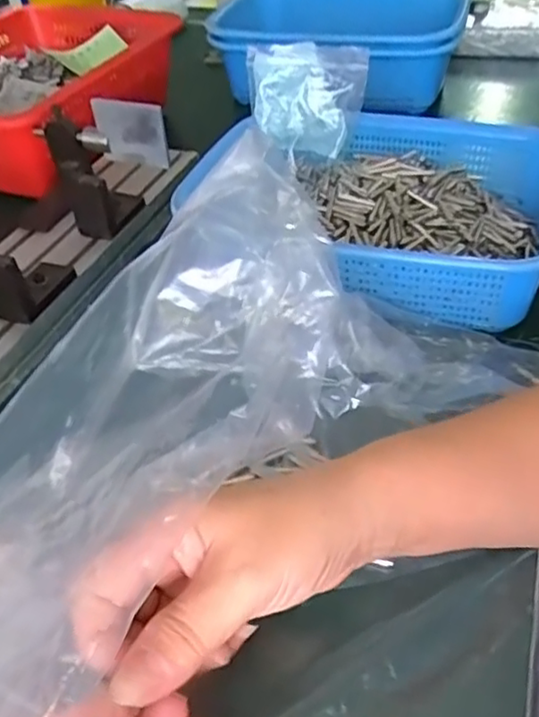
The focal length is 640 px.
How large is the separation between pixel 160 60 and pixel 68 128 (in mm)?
231

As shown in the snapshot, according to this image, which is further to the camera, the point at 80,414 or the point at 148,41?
the point at 148,41

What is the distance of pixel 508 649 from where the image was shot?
285mm

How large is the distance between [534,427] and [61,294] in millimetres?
343

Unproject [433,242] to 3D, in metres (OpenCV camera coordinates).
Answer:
(0.121, -0.085, 0.467)

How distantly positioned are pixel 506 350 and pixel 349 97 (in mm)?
257

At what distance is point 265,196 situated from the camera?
0.348 metres

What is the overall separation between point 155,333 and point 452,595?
0.206 m

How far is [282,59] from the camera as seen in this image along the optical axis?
1.746 ft

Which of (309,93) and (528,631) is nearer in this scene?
(528,631)

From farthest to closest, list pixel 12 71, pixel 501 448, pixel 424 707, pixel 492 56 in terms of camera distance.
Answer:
pixel 492 56 → pixel 12 71 → pixel 501 448 → pixel 424 707

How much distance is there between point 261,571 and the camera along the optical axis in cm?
23.6

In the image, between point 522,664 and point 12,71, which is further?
point 12,71

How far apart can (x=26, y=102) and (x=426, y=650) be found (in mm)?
635

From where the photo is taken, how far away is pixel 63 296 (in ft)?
1.587

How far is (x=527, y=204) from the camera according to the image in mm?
528

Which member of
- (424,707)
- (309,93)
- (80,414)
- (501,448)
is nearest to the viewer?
(424,707)

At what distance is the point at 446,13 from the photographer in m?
0.852

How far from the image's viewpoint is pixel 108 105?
527mm

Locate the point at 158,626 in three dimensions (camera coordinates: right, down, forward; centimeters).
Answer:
(-4.0, 9.8, 22.9)

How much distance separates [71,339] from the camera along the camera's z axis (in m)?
0.309

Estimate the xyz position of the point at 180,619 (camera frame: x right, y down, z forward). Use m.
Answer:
(-0.032, 0.095, 0.228)

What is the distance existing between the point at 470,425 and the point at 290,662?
0.469ft
